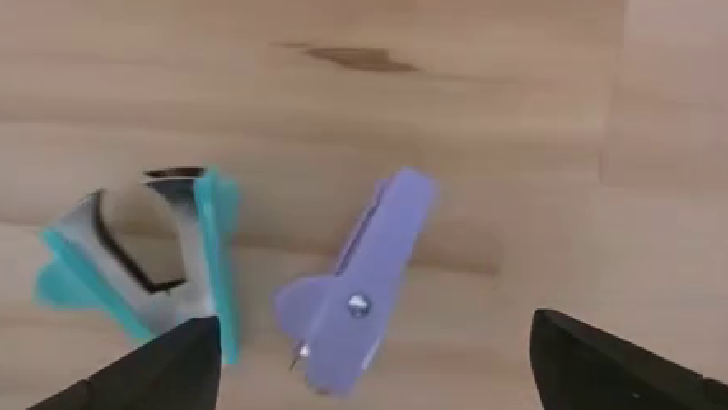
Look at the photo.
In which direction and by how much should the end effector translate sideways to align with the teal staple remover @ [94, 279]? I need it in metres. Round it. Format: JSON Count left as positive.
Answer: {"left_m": 0.07}
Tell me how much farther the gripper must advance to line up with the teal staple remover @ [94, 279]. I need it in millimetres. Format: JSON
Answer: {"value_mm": 22}
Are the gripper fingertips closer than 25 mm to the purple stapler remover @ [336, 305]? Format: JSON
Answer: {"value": true}
